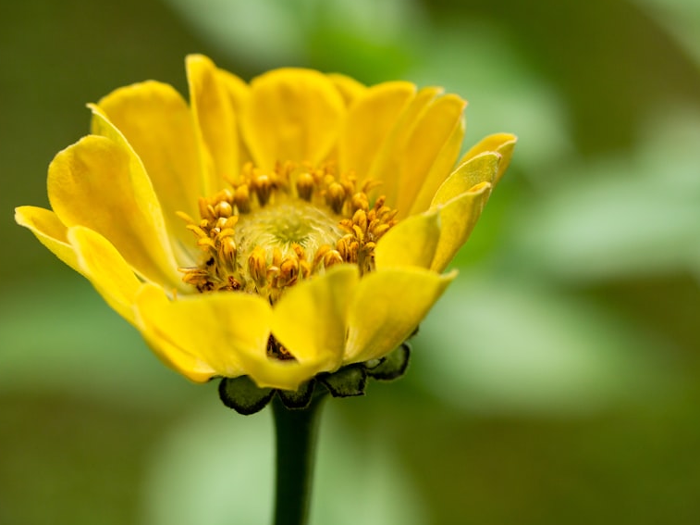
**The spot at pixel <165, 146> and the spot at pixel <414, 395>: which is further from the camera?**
When the spot at pixel <165, 146> and the spot at pixel <414, 395> are compared by camera distance, the farther is the spot at pixel <414, 395>.

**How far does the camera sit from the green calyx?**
Relative to the camera, the green calyx sits at a depth of 16.6 cm.

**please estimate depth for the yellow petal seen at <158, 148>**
The yellow petal seen at <158, 148> has a depth from the camera of 18.6 cm.

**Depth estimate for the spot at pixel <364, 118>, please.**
Along the camera's viewing axis, the spot at pixel <364, 118> is 18.7 cm out.

